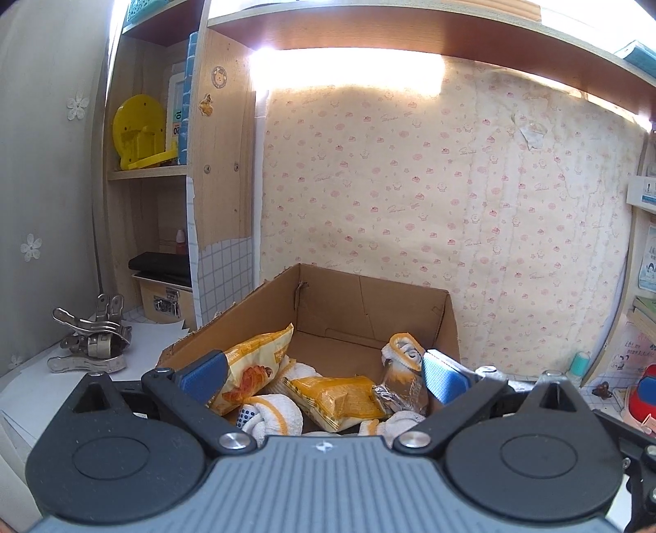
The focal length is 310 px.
Based on this photo, what's the distance between the spot at pixel (x=401, y=349) and the spot at pixel (x=439, y=199)?
a. 196mm
b. 121mm
a
The spot at pixel (x=134, y=174) is how far from the camera?
a. 642mm
b. 192mm
c. 351mm
d. 105mm
c
Camera distance of the spot at pixel (x=499, y=103)?
a. 33mm
b. 141mm
c. 68mm
d. 289mm
d
Looking at this photo, what's the depth of the spot at pixel (x=433, y=186)?
a. 689mm
b. 360mm
b
What's the z-distance of the spot at pixel (x=401, y=349) from the camera?
a. 238mm
b. 361mm
b
